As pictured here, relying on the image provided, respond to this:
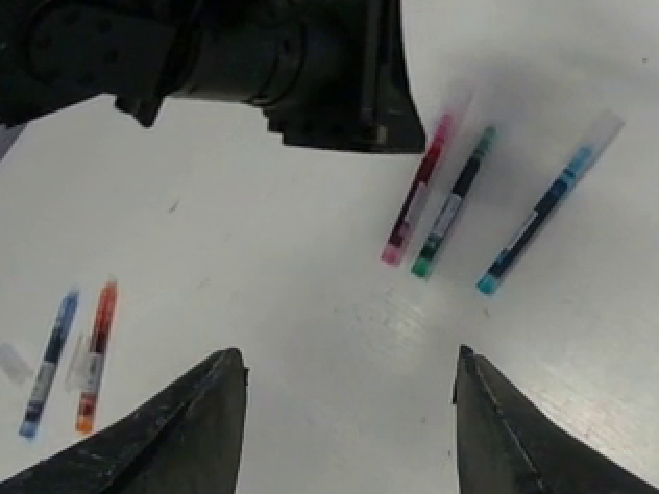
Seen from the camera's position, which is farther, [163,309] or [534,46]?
[163,309]

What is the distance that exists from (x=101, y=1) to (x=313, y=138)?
16.3cm

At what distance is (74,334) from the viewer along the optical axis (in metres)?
0.649

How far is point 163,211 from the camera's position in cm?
65.9

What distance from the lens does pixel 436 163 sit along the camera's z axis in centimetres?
56.1

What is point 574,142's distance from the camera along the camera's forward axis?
1.706 ft

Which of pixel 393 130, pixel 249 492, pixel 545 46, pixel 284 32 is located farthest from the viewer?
pixel 545 46

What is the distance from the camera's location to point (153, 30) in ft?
1.092

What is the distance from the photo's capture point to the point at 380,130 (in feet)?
1.430

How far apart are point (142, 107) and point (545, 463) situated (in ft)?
0.959

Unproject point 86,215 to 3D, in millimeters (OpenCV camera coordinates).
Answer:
(-203, -26, 698)

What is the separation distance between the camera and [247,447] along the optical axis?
54.0 centimetres

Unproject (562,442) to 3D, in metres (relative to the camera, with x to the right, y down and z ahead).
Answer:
(0.029, 0.024, 0.100)

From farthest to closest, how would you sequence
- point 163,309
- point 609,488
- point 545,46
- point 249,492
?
point 163,309, point 545,46, point 249,492, point 609,488

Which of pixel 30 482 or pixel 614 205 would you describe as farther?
pixel 614 205

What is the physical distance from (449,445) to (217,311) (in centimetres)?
20.4

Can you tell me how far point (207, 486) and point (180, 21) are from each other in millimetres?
259

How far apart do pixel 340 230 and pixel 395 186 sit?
49 millimetres

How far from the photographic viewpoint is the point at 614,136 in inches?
20.06

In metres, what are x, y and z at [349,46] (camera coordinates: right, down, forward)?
(0.010, -0.102, 0.420)

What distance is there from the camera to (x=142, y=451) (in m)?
0.099

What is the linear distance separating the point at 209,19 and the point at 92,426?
361mm

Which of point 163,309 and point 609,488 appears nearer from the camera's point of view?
point 609,488
